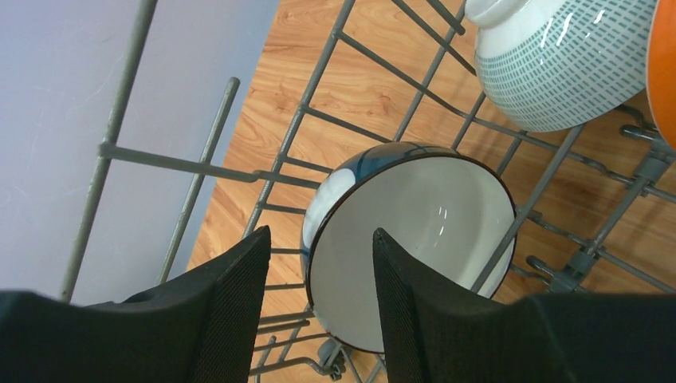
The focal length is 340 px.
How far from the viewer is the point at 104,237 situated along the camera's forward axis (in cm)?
56.4

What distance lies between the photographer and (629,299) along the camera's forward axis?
34 mm

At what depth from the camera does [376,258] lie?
130mm

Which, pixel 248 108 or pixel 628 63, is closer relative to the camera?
pixel 628 63

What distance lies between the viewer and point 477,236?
0.19 metres

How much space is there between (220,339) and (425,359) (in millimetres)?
50

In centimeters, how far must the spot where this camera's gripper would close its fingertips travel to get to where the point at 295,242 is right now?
26.8

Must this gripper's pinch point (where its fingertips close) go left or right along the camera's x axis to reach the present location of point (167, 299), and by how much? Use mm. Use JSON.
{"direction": "left", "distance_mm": 29}

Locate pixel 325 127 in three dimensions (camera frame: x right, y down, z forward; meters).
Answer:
(-0.011, -0.074, 0.407)

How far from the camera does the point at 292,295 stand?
0.40 m

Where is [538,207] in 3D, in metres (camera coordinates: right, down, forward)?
(0.141, 0.013, 0.236)

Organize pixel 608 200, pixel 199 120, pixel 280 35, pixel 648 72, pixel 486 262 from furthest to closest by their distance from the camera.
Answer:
1. pixel 199 120
2. pixel 280 35
3. pixel 608 200
4. pixel 486 262
5. pixel 648 72

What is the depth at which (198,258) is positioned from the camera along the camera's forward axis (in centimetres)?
57.7

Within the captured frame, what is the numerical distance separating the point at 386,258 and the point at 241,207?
42.5 centimetres

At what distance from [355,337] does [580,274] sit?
0.13 m

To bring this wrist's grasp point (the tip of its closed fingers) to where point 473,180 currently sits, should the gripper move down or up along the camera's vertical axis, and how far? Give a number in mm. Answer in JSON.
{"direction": "up", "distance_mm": 24}

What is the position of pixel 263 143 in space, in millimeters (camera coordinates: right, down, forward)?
(-103, -67, 494)

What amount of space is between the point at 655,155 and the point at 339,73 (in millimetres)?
308

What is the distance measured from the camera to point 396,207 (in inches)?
7.38

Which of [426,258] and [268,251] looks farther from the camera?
[426,258]

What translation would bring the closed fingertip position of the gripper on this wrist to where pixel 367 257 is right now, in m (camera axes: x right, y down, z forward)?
(0.024, 0.018, 0.040)

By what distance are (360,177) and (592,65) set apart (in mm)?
104

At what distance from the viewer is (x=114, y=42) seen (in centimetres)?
47.7

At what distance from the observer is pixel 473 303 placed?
71 mm

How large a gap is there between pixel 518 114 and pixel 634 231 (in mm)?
105

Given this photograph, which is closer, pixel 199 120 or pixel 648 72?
pixel 648 72

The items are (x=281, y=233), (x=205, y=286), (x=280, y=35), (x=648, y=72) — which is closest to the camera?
(x=205, y=286)
